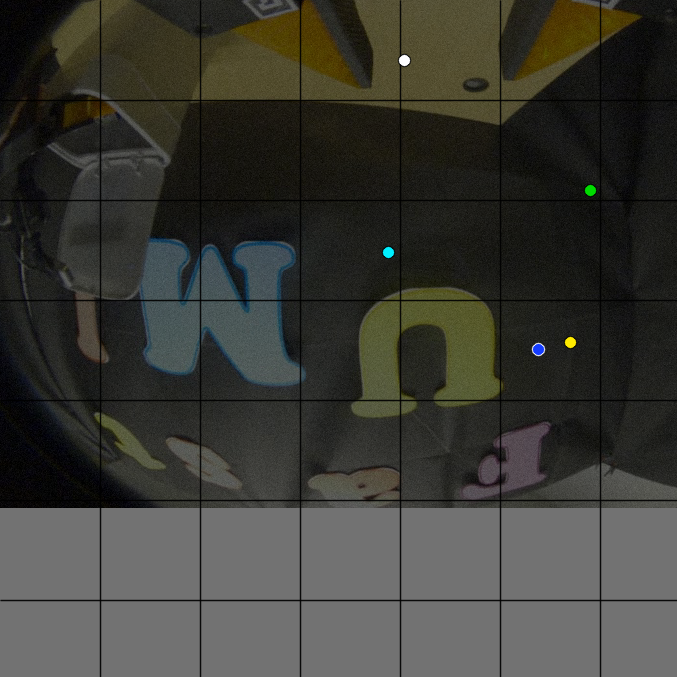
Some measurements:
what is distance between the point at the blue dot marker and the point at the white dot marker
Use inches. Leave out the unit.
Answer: 31.5
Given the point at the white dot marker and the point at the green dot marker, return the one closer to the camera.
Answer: point at the white dot marker
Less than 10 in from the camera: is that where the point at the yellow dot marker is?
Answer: no
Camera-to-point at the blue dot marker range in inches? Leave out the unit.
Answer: 24.0
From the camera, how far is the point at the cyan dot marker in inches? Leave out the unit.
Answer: 24.2
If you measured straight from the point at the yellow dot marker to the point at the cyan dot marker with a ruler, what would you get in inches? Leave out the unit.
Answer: 21.5
